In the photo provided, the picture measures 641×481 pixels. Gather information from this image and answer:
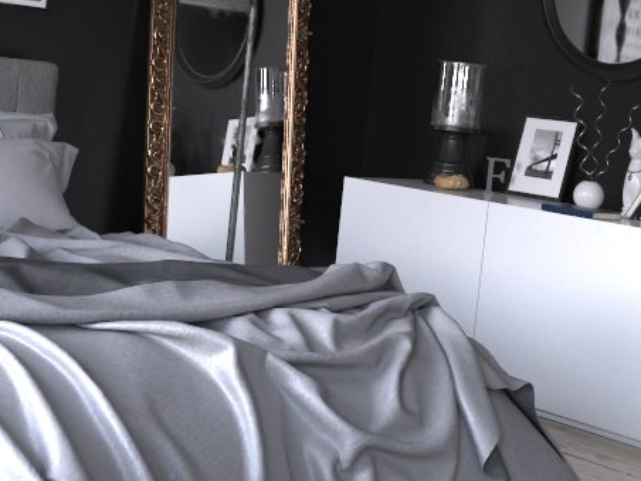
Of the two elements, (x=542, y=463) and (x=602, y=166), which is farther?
(x=602, y=166)

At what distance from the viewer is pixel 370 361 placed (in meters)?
3.37

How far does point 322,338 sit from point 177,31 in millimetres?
2916

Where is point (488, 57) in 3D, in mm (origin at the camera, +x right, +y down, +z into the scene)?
(863, -939, 6390)

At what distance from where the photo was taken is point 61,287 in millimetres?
3303

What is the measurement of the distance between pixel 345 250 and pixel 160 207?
939mm

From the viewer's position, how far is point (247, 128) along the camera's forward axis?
20.6ft

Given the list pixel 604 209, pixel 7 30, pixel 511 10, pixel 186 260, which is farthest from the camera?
pixel 511 10

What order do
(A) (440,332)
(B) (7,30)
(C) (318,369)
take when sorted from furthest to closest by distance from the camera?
1. (B) (7,30)
2. (A) (440,332)
3. (C) (318,369)

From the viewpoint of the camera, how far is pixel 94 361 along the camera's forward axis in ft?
9.61

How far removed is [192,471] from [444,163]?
3.65 meters

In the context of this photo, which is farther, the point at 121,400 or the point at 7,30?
the point at 7,30

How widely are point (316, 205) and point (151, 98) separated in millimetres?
1343

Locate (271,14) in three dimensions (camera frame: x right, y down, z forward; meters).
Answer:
(-0.25, -1.15, 6.35)

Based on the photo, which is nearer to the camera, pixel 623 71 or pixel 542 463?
pixel 542 463

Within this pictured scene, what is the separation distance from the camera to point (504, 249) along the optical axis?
5.51 metres

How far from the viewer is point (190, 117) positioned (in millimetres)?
6044

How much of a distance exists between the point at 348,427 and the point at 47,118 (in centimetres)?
279

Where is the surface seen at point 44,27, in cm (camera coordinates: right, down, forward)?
(-122, -94, 557)

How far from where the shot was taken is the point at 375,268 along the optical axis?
400cm

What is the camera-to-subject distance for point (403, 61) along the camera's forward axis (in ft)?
22.4

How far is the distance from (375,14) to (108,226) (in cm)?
201

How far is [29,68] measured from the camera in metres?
5.38
